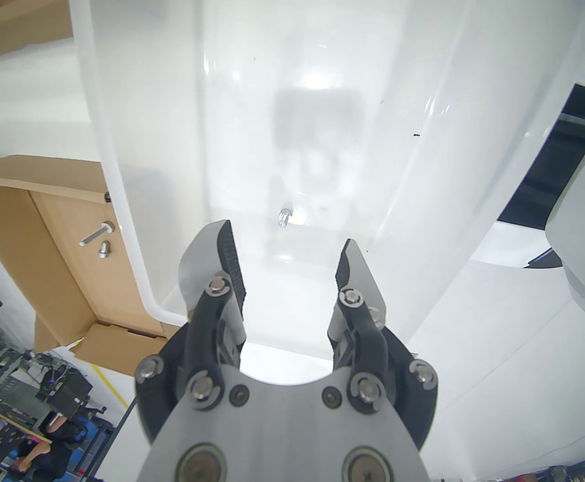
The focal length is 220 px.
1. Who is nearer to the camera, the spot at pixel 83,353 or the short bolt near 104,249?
the short bolt near 104,249
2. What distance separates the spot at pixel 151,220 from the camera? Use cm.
approx. 15.1cm
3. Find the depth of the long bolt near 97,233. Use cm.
approx. 24.8cm
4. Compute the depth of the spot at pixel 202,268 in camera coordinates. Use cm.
approx. 9.9cm
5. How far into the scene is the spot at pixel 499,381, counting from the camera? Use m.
approx. 1.395m
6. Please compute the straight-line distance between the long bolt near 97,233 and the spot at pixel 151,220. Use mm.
approx. 161mm
